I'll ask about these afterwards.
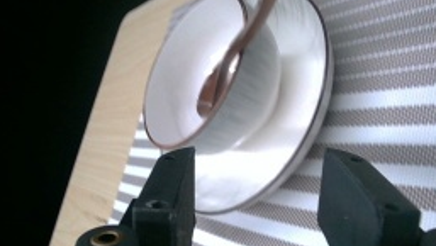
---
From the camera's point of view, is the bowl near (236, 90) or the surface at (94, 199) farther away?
surface at (94, 199)
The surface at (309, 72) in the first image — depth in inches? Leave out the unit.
10.2
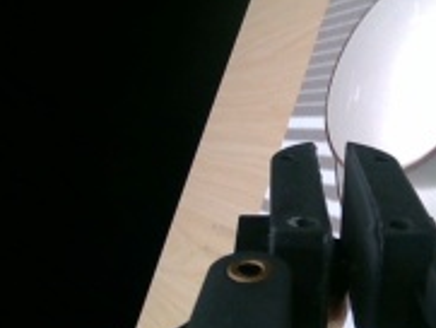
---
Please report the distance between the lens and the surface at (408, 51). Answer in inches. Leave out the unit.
10.4
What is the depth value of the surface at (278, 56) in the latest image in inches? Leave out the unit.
21.4
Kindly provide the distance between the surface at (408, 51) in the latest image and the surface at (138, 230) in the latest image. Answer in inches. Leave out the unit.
41.6
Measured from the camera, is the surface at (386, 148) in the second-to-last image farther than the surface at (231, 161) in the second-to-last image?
no
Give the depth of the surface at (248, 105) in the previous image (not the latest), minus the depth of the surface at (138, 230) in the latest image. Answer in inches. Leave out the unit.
-40.7
